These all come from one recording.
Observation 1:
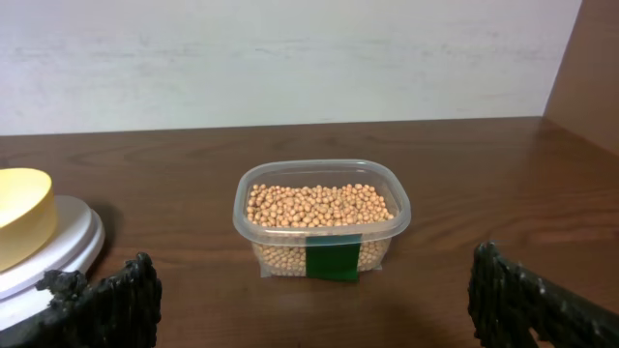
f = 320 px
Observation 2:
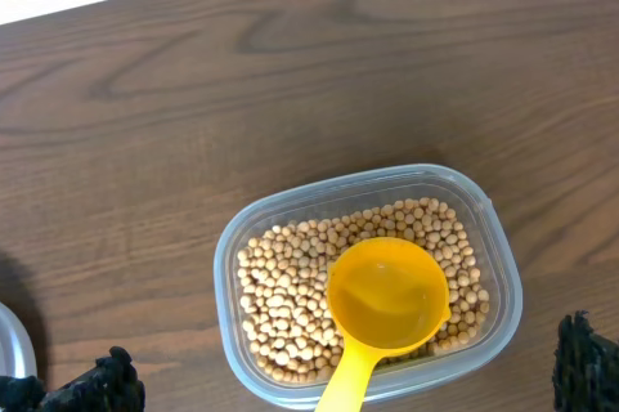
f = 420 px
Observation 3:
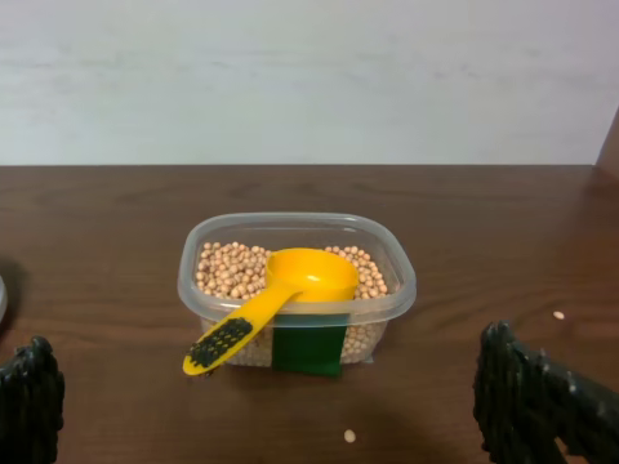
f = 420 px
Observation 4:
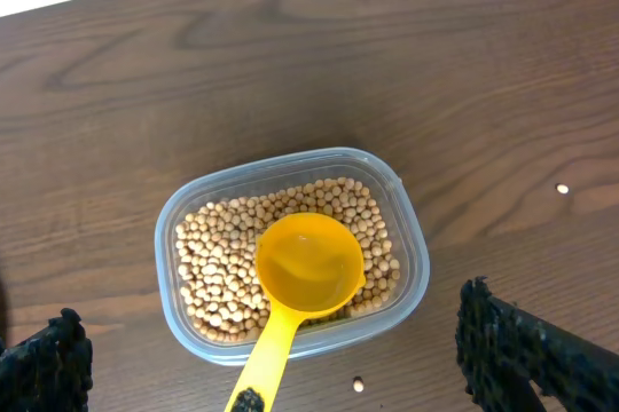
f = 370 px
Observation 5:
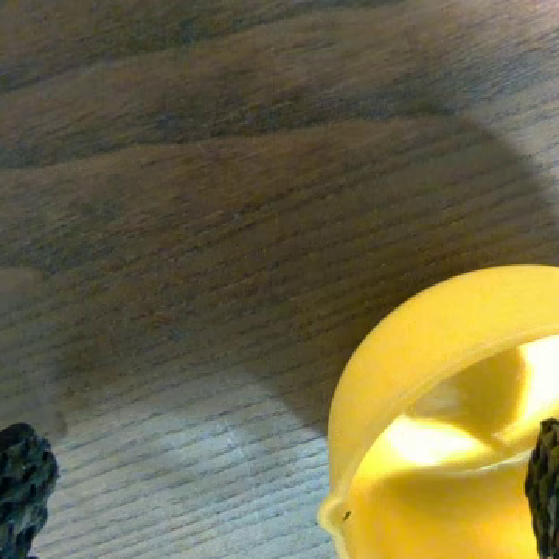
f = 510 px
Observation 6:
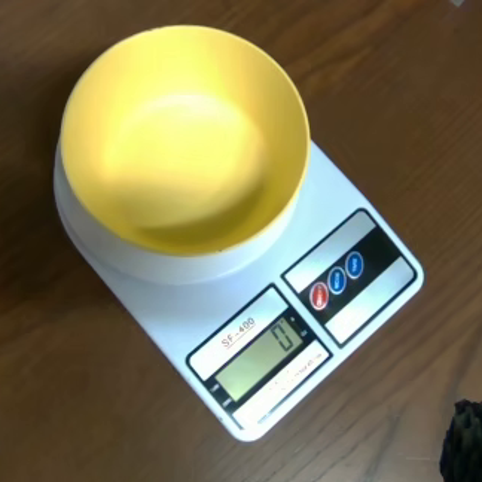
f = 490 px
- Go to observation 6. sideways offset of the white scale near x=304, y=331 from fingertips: Right: 49mm.
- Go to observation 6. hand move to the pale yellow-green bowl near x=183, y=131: Left: 21mm, then up: 20mm, then forward: 214mm.
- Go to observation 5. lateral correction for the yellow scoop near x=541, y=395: Right: 50mm.
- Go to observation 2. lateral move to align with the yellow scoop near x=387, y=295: Right: 30mm.
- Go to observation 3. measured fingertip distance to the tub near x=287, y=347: 190mm.
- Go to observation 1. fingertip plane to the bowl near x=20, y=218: 139mm.
